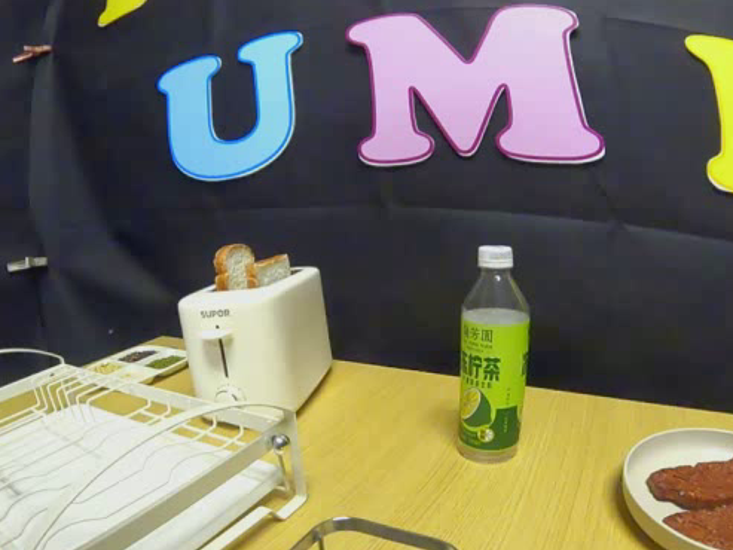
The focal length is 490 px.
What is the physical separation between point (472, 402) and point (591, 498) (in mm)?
140

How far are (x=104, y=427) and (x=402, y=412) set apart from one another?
344mm

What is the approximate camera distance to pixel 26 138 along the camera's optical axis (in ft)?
3.332

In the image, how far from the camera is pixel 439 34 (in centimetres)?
63.8

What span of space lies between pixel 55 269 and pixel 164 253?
1.262 feet

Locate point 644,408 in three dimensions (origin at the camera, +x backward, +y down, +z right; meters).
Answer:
(-0.469, 0.152, 0.319)

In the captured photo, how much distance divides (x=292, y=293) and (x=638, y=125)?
52.2 cm

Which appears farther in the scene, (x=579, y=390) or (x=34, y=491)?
(x=579, y=390)

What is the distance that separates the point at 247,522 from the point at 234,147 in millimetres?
711

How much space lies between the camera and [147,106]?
90.5 centimetres

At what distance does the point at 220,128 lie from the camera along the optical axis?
2.714 ft

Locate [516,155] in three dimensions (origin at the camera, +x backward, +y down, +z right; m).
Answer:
(-0.628, -0.195, 0.202)

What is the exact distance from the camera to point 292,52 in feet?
2.437

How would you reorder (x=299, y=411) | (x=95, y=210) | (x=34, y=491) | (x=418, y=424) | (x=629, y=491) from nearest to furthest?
(x=629, y=491) < (x=34, y=491) < (x=418, y=424) < (x=299, y=411) < (x=95, y=210)

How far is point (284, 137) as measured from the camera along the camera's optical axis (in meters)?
0.772

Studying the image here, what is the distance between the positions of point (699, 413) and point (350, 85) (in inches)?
27.38

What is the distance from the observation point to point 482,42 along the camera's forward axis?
61.6 centimetres

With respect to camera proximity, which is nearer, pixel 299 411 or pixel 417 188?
pixel 299 411

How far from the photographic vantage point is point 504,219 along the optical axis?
0.649 metres

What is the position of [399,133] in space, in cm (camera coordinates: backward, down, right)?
(-68.8, -24.2, 4.9)

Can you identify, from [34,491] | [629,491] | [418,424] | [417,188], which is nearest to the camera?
[629,491]

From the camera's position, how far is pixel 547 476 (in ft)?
1.193

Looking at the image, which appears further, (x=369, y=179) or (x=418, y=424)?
(x=369, y=179)
